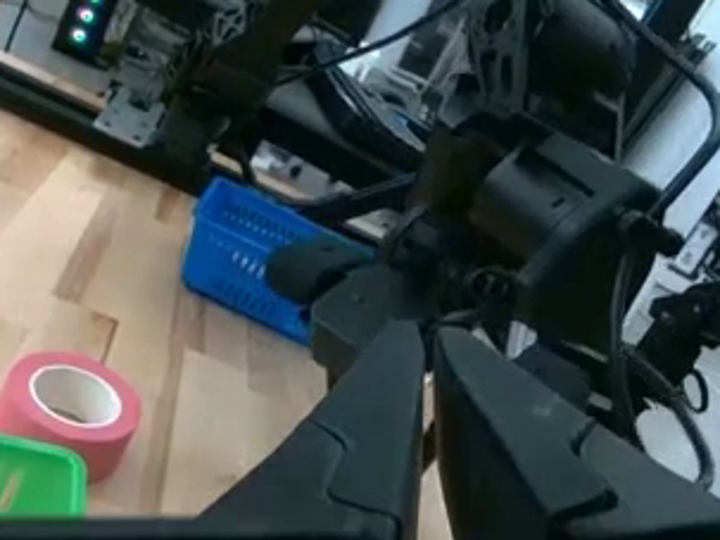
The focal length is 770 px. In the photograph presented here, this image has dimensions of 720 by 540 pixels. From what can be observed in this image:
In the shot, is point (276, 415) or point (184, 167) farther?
point (184, 167)

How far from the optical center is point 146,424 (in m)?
0.446

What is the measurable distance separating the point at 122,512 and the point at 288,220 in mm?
347

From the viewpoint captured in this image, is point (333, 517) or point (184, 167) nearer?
point (333, 517)

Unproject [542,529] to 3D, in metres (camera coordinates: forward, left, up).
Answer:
(0.063, -0.015, -0.021)

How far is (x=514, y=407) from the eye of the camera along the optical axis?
0.080 meters

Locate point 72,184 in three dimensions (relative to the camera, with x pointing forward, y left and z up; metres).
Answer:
(0.678, 0.255, 0.076)

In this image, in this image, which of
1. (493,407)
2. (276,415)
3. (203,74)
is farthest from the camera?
(203,74)

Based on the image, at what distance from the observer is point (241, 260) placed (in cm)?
58.5

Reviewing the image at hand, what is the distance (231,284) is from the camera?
59.3cm

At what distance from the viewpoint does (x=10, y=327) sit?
46.0cm

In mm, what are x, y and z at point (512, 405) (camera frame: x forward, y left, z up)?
(81, -16, -14)

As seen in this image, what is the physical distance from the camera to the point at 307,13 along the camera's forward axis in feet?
2.157

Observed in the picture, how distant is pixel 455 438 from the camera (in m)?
0.093

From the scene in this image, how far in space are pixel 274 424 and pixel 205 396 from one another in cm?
4.8

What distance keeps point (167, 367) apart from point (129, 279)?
106 millimetres

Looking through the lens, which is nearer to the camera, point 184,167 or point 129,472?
point 129,472

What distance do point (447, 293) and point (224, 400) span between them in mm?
206

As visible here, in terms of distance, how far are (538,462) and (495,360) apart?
0.026 metres

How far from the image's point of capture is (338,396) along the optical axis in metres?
0.083

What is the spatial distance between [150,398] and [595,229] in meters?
0.284

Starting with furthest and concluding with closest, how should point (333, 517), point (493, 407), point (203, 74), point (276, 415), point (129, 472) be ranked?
1. point (203, 74)
2. point (276, 415)
3. point (129, 472)
4. point (493, 407)
5. point (333, 517)

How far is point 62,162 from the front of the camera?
0.703 m
